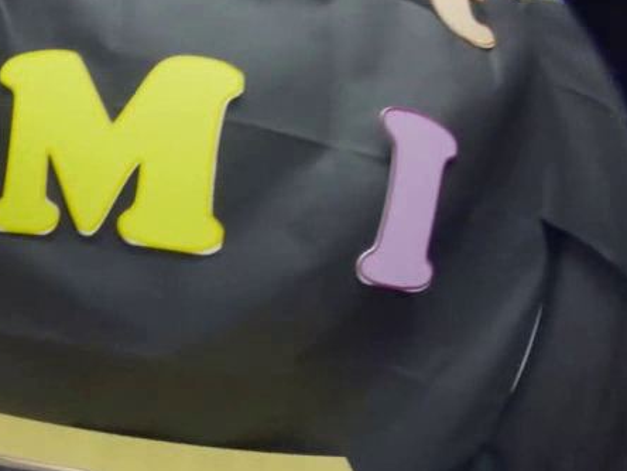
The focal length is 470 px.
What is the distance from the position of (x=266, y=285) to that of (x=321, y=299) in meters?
0.094

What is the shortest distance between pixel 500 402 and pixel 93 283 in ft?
2.773

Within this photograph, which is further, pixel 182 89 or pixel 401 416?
pixel 401 416

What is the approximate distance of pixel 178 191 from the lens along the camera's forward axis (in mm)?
657

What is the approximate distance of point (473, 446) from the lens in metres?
0.899

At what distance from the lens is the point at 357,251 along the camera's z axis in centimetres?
73.6

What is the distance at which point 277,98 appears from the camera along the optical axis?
26.76 inches

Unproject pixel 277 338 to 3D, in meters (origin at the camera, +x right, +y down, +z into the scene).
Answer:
(-0.056, 0.183, 0.723)

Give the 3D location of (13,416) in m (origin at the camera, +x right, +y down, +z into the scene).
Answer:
(-0.482, 0.321, 0.584)

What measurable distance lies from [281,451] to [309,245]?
0.425 m

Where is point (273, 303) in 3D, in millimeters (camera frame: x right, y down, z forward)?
(-62, 117, 711)

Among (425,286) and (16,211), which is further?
(425,286)

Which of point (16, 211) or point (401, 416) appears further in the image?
point (401, 416)

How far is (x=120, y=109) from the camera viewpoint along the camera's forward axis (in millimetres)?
625

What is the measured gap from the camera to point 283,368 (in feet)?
2.413

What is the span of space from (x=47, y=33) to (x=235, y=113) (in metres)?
0.325

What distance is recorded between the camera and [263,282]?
2.294 feet

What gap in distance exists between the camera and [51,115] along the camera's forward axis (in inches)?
23.47

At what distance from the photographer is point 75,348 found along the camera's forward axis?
0.632m

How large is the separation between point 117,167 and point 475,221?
1.923 feet

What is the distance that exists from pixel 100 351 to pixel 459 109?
0.759 m
